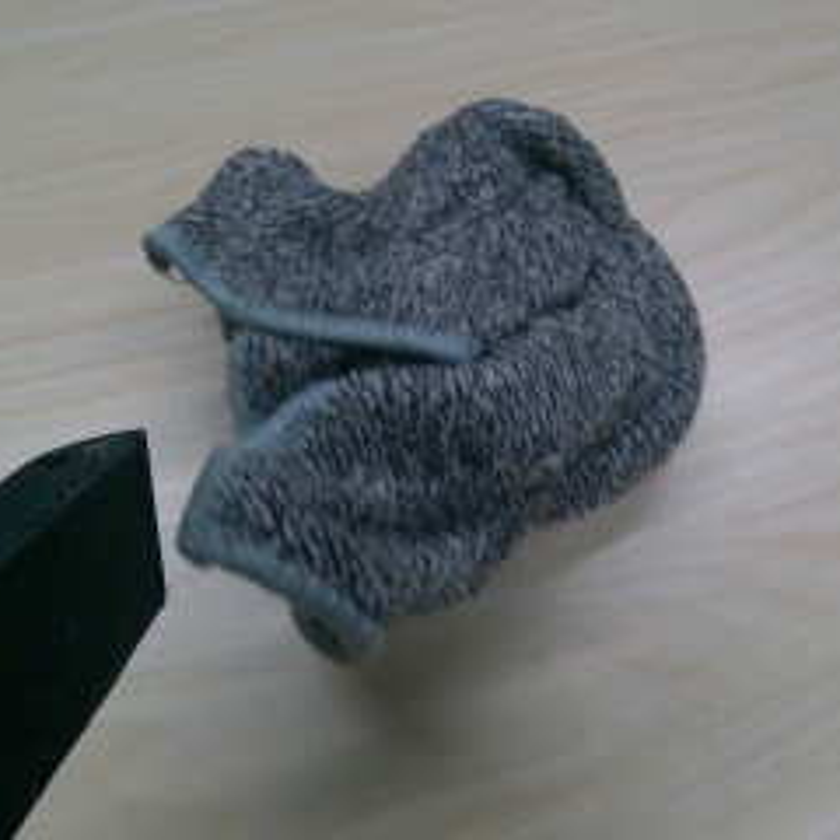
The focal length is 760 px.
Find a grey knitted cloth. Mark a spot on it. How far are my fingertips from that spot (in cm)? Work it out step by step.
Where the fingertips would meet: pixel (523, 470), depth ≈ 11.4 cm
Grey knitted cloth: pixel (467, 358), depth ≈ 14.9 cm
Ahead = object depth - fingertip depth = 14.9 - 11.4 = 3.5 cm
Right of the fingertips ≈ -0.8 cm
Down from the fingertips ≈ -2.0 cm
Straight-line distance = sqrt(ahead^2 + right^2 + down^2) = sqrt(3.5^2 + (-0.8)^2 + (-2.0)^2) = 4.1 cm
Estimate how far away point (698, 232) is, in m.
0.235
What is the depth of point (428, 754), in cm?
15.8
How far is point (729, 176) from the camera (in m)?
0.249
